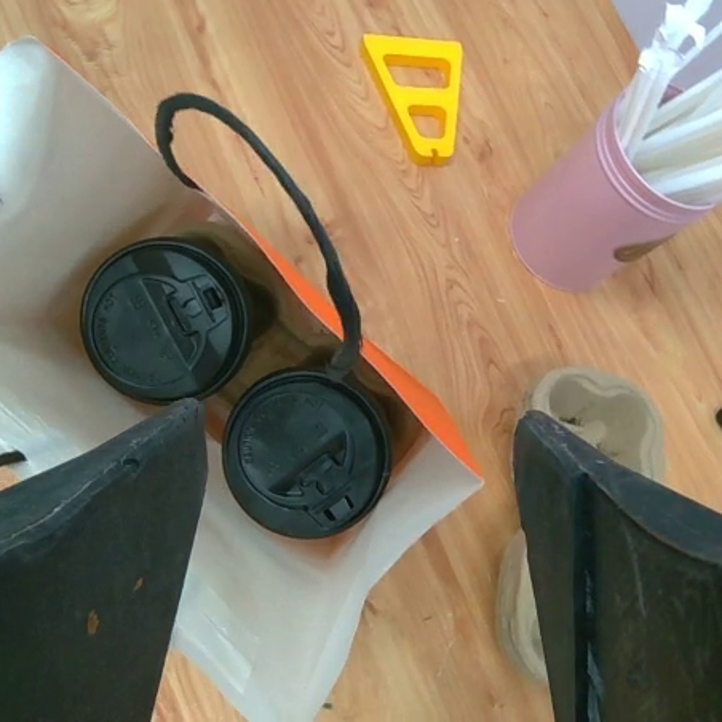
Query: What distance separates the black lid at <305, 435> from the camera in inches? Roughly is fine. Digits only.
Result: 14
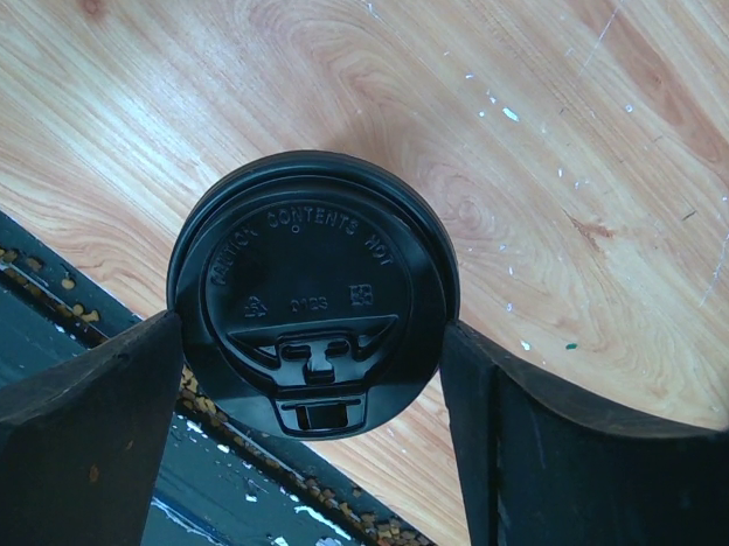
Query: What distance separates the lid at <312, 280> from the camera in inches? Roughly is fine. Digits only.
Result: 5
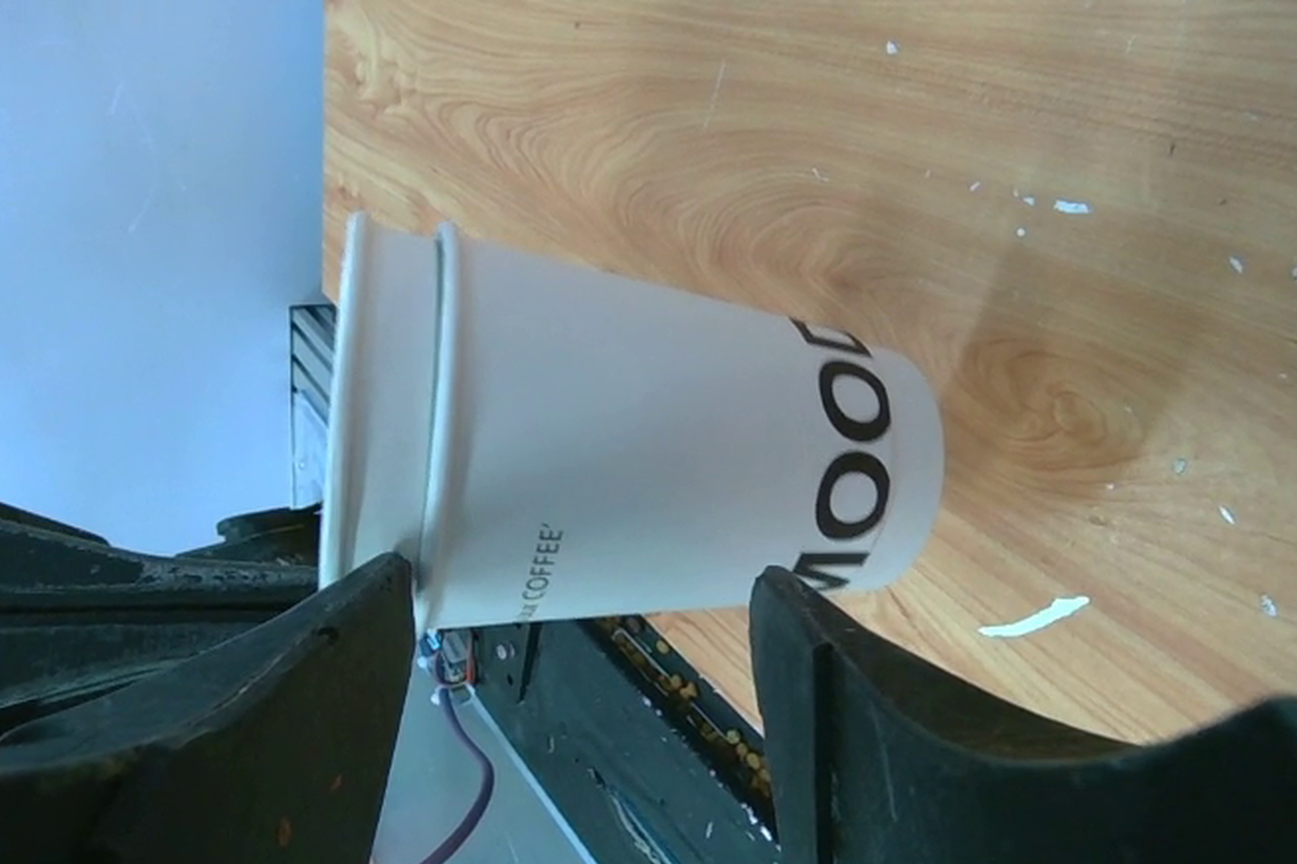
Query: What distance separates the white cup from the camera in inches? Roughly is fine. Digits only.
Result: 6
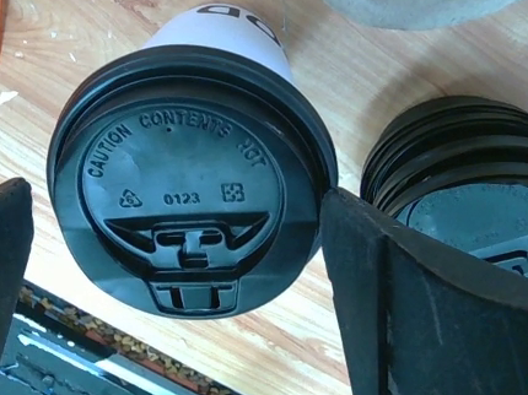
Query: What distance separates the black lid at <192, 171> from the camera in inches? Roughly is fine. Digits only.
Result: 5
